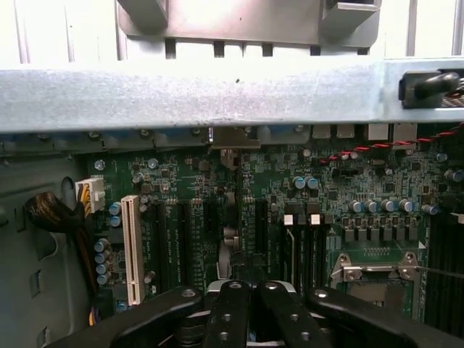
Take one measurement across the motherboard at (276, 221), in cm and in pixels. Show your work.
Real size ≈ 27.4 cm
Edges: (93, 217), (430, 226)
Apparent size = √((430 - 93)² + (226 - 217)²) = 337 px
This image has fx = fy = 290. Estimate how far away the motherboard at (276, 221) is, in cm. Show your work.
Depth = focal length · real size / apparent size = 290 · 27.4 / 337 = 23.6 cm
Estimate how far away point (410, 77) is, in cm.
7.2
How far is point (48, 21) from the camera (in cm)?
22.8
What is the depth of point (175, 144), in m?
0.115
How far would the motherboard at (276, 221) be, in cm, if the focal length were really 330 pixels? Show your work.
Depth = focal length · real size / apparent size = 330 · 27.4 / 337 = 26.8 cm
